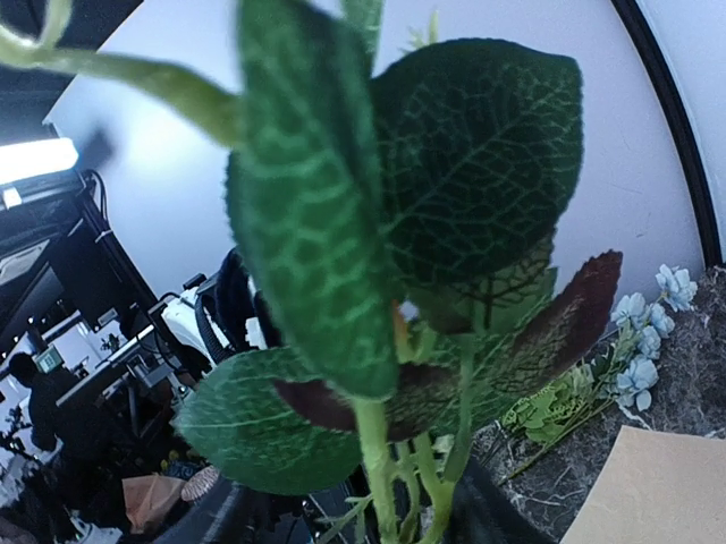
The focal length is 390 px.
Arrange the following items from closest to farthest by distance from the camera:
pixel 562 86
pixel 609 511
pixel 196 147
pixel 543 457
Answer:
pixel 562 86
pixel 609 511
pixel 543 457
pixel 196 147

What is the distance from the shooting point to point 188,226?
663 mm

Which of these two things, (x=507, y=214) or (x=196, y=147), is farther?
(x=196, y=147)

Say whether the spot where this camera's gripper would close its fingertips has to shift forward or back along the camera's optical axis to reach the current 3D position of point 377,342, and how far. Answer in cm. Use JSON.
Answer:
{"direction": "back", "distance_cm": 2.9}

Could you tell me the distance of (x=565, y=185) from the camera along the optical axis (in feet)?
0.227

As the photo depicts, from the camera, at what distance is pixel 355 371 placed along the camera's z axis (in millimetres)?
65

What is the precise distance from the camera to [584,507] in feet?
1.126

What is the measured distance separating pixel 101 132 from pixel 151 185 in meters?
0.167

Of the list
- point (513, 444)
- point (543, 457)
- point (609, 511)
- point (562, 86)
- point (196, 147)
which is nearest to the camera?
point (562, 86)

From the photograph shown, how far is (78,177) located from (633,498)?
1044 millimetres

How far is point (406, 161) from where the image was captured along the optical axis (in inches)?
2.66

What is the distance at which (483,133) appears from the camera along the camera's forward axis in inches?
2.60

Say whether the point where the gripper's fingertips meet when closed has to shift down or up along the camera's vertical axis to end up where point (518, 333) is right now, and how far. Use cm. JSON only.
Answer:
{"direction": "up", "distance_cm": 3.8}

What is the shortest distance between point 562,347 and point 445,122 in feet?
0.194

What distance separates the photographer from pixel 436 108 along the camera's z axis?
0.065 m

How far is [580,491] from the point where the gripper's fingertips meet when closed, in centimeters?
44.4

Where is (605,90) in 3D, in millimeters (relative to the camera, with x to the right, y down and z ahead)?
(402, -291, 482)

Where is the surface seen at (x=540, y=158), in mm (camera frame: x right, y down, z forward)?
(36, -22, 67)

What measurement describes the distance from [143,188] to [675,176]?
0.973 meters

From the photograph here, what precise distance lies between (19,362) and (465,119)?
239.3cm

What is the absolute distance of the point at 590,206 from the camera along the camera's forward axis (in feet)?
1.800

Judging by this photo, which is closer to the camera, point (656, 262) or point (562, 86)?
point (562, 86)

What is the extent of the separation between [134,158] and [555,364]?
0.752 metres

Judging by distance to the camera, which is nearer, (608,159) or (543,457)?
(543,457)

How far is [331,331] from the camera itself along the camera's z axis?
6.2 cm

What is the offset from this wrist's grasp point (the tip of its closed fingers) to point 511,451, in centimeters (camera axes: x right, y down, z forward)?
(23.0, 20.8, 39.9)

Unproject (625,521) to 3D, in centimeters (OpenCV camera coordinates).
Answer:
(29.9, 27.4, 29.1)
